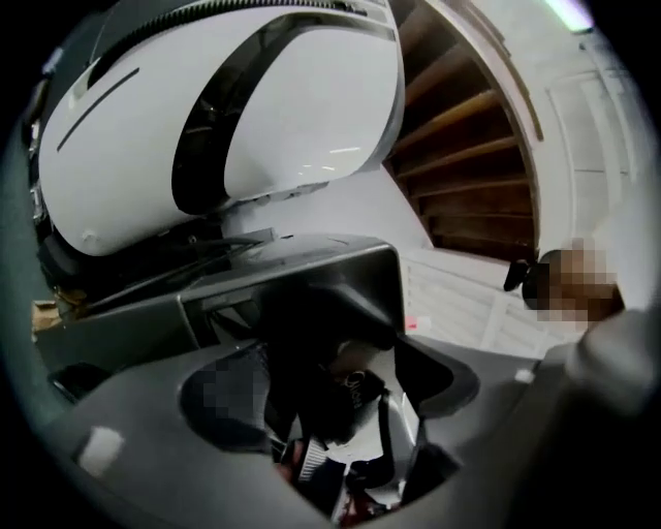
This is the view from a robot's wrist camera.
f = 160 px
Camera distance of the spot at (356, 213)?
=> About 151.0 centimetres
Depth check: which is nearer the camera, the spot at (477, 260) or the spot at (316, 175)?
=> The spot at (316, 175)
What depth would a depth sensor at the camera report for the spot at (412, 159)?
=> About 114.8 centimetres
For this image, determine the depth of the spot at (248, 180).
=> About 23.4 centimetres
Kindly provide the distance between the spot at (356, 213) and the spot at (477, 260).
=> About 129.6 centimetres
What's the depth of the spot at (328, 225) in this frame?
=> About 148.1 centimetres
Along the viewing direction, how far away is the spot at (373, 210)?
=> About 154.1 centimetres
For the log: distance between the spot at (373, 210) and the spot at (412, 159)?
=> About 61.6 centimetres
